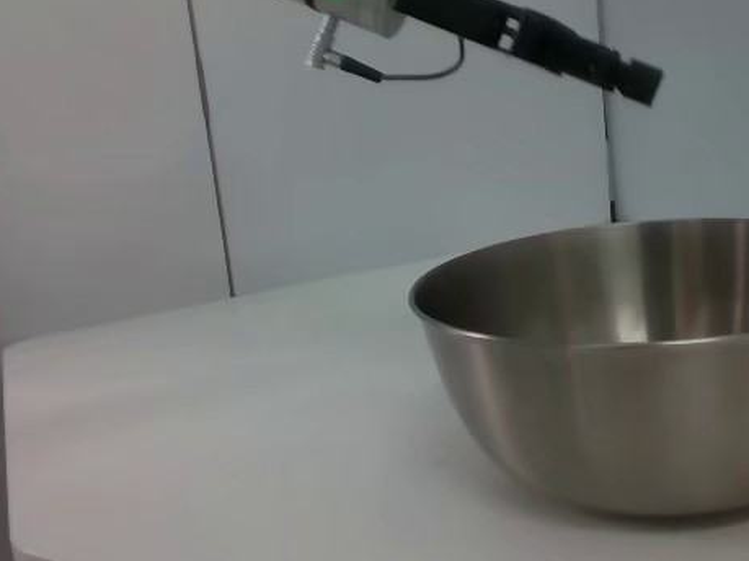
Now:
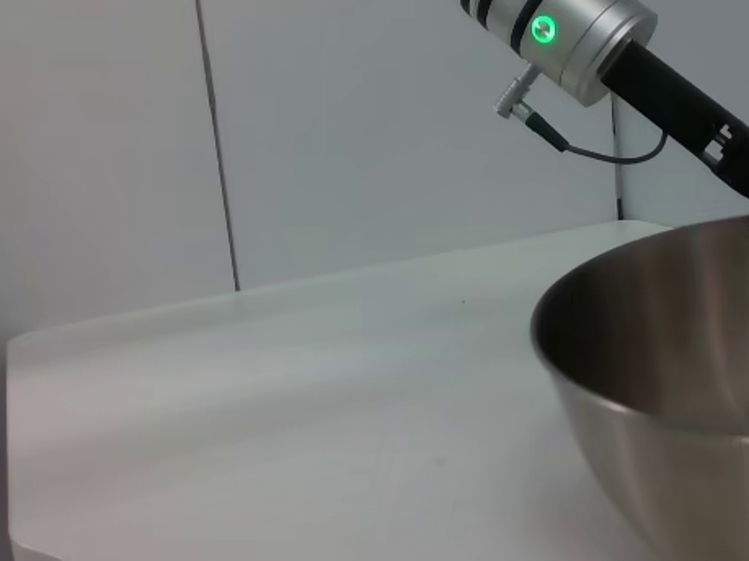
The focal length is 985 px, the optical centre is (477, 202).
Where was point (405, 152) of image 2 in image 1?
[400, 157]
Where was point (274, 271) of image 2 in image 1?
[270, 277]
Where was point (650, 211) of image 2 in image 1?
[644, 213]
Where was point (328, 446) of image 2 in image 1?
[326, 448]
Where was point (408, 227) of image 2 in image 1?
[403, 231]
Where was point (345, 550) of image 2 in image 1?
[344, 550]
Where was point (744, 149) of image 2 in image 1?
moved
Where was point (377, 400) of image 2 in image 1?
[375, 403]
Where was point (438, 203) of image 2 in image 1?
[433, 207]
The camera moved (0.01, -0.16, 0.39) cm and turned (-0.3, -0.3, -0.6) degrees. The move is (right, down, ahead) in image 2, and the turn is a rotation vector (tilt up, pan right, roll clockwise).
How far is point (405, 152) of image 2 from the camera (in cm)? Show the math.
Same point in image 1: (400, 157)
Lens distortion: small
With the camera's turn undone = (400, 157) rotated by (0.3, 0.3, 0.6) degrees = (406, 151)
Disparity in x = 406 - 405 = 1 px, too small to triangulate
Depth ≈ 91.1 cm
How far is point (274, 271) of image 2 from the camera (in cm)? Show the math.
Same point in image 1: (270, 277)
Lens distortion: small
With the camera's turn undone = (270, 277) rotated by (0.3, 0.3, 0.6) degrees = (275, 270)
Disparity in x = 275 - 274 = 1 px, too small to triangulate
Depth ≈ 87.6 cm
